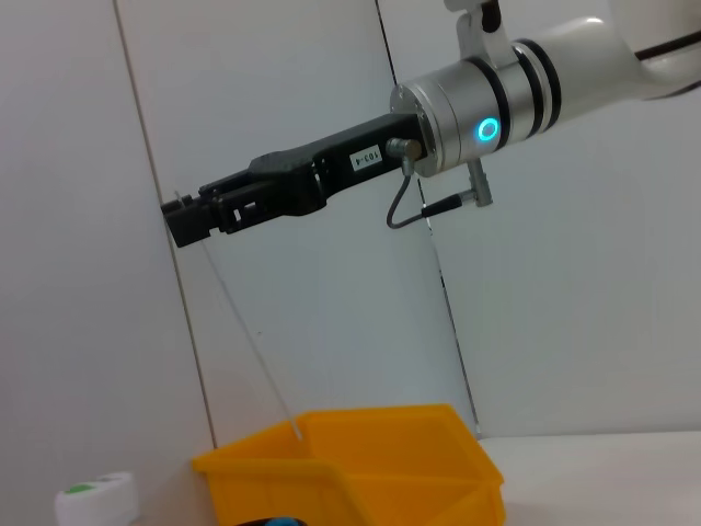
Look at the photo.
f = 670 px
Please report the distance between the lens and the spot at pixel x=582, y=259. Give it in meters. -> 0.781 metres.
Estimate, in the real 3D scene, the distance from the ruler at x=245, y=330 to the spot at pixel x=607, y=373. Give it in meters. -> 0.424 metres.
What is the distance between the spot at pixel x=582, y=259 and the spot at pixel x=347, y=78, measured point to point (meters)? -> 0.359 metres.
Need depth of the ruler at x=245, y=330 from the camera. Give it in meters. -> 0.654 metres.
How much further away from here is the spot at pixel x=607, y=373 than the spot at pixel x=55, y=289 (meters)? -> 0.249 metres.
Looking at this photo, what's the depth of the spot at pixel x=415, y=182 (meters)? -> 0.903 metres.
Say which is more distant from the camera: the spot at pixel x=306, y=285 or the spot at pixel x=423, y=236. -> The spot at pixel x=423, y=236.
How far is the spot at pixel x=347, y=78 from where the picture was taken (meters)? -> 0.839 metres.
